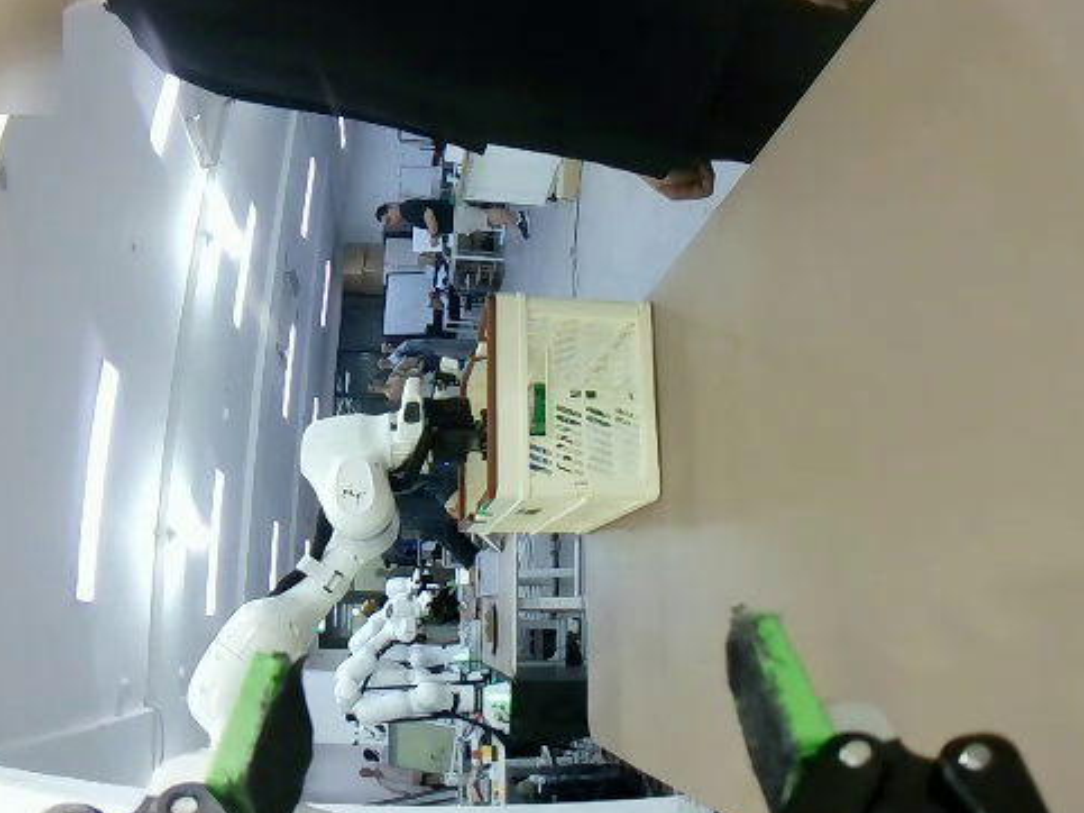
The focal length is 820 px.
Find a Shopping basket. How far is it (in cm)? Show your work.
Location: (584, 421)
Edge pixels: (495, 413), (656, 422)
Apparent size = √((656 − 495)² + (422 − 413)²) = 161 px
Real size ≈ 17.5 cm
Depth = focal length × real size / apparent size = 820 × 17.5 / 161 = 89.1 cm
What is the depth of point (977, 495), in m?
0.37
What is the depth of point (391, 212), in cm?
468.8
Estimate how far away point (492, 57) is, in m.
0.59
